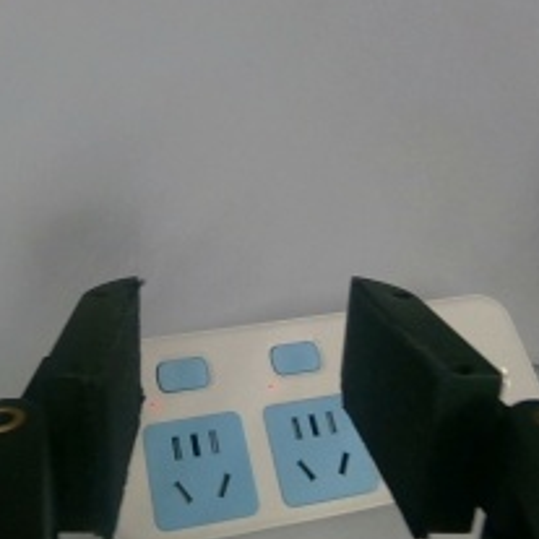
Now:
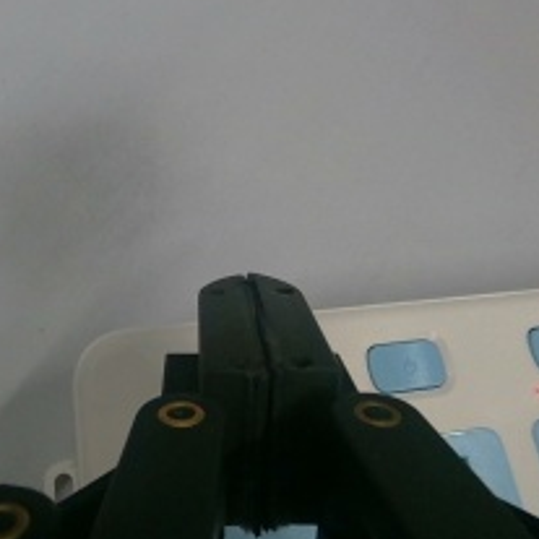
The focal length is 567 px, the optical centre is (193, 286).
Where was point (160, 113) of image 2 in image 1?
[142, 198]
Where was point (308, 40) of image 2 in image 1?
[245, 139]
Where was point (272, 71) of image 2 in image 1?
[219, 163]
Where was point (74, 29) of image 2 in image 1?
[81, 143]
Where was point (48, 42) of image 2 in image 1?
[63, 153]
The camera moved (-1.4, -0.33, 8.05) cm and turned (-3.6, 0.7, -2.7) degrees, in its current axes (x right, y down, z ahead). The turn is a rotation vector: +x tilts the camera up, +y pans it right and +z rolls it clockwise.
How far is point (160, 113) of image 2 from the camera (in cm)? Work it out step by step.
In image 1: (142, 198)
Lens distortion: small
Without the rotation = (142, 198) rotated by (3.6, -0.7, 2.7) degrees = (139, 158)
Disparity in y = 158 - 113 = 45 px
Pixels from centre = 158 - 286 = -128 px
Depth = (focal length * move down - pixels from centre * move ahead) / disparity = (567 * (-0.33) - (-128) * 8.05) / 45 = (-187.11 - (-1030.4)) / 45 = 843.29 / 45 = 18.7 cm
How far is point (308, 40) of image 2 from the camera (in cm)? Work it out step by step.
In image 1: (245, 139)
Lens distortion: small
Without the rotation = (245, 139) rotated by (3.6, -0.7, 2.7) degrees = (247, 103)
Disparity in y = 103 - 40 = 63 px
Pixels from centre = 103 - 286 = -183 px
Depth = (focal length * move down - pixels from centre * move ahead) / disparity = (567 * (-0.33) - (-183) * 8.05) / 63 = (-187.11 - (-1473.15)) / 63 = 1286.04 / 63 = 20.4 cm
